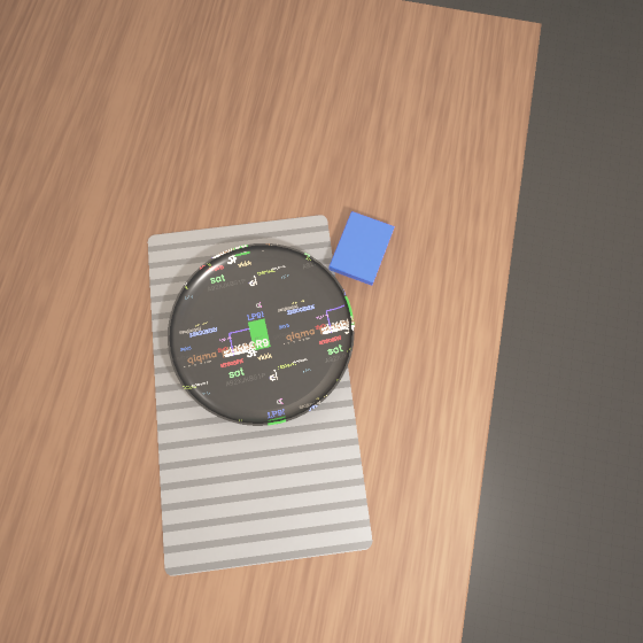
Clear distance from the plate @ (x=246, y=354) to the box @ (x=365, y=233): 0.5 centimetres
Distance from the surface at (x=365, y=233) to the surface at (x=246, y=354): 20.3 centimetres
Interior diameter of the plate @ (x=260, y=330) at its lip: 20.9 centimetres
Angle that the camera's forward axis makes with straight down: 14 degrees
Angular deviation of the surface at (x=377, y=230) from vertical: 90 degrees
